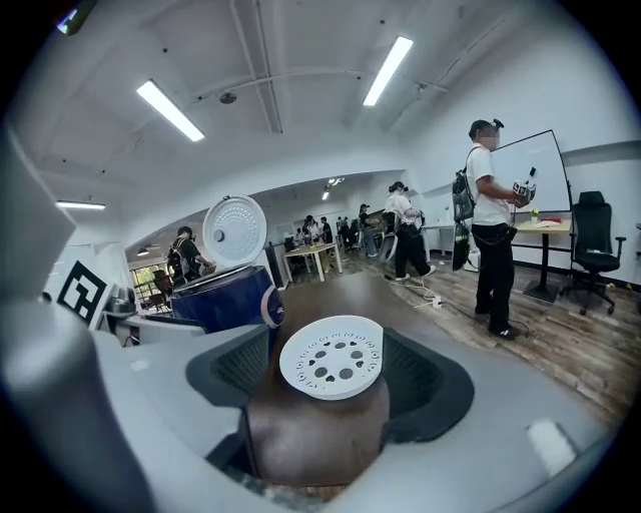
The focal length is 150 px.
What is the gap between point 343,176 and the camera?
295.0 cm

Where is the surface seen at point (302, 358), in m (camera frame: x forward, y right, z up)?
(0.302, -0.047, -0.233)

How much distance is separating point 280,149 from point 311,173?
2.795 ft

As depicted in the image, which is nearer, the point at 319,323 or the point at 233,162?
the point at 319,323

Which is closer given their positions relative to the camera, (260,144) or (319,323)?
(319,323)

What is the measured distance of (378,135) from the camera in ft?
9.26

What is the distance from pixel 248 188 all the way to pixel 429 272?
3662mm

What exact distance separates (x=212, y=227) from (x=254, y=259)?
0.712ft

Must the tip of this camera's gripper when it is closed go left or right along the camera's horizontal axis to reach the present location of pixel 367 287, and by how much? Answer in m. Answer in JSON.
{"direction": "right", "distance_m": 0.191}

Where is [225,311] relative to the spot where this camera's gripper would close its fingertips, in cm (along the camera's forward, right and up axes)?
(16.4, -19.5, -6.3)

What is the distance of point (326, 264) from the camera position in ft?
12.42

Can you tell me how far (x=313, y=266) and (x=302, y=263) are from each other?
0.36 m

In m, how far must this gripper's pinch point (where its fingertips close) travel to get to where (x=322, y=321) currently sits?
0.29

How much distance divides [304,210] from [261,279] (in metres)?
5.12

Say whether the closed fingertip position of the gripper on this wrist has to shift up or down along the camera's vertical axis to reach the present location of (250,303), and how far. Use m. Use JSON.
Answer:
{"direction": "down", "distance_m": 0.053}

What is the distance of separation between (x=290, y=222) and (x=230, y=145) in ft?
9.97

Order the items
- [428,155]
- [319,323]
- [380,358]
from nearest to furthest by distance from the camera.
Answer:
[380,358], [319,323], [428,155]

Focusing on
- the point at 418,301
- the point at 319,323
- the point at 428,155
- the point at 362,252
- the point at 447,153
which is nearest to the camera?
the point at 319,323

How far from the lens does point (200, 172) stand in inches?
99.06

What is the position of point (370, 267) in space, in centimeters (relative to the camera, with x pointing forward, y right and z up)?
(342.2, 107.1, -28.0)

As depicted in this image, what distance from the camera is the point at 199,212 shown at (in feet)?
8.89

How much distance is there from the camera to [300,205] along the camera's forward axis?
16.913 feet

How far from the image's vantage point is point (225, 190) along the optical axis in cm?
266.7

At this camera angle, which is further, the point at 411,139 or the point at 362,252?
the point at 362,252

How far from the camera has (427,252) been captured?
282.6cm

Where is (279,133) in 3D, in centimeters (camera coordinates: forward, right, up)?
(263.4, -92.7, 256.0)

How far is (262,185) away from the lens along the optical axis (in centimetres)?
275.2
